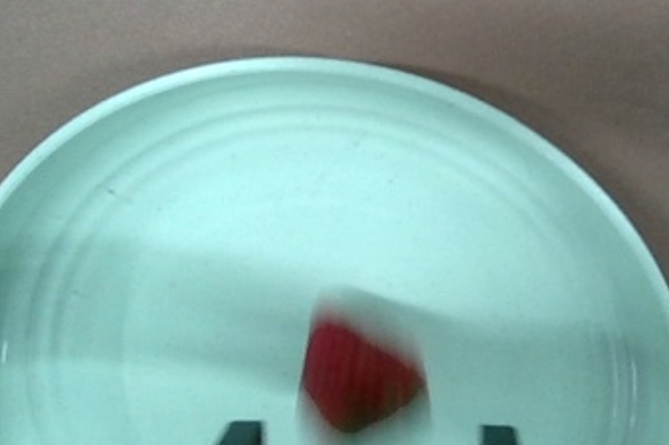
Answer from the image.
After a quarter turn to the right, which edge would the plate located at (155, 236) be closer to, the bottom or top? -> top
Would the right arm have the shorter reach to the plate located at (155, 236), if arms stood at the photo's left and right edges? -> no
